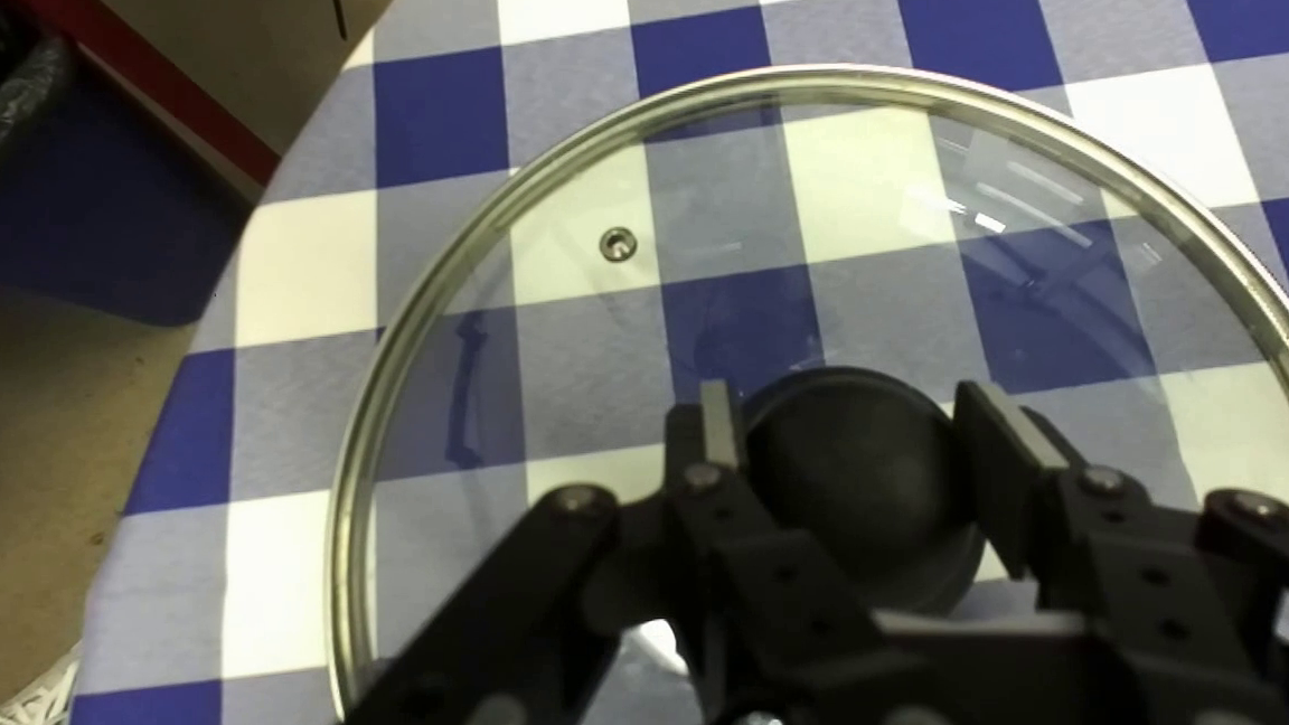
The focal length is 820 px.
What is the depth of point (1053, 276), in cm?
21.5
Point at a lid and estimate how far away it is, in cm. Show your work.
Location: (800, 219)
Edges: (354, 417), (1275, 284)
Apparent size = √((1275 - 354)² + (417 - 284)²) = 931 px
Physical size ≈ 23.3 cm
Depth = focal length · physical size / apparent size = 820 · 23.3 / 931 = 20.5 cm
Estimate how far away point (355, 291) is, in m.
0.232
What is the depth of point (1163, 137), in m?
0.225
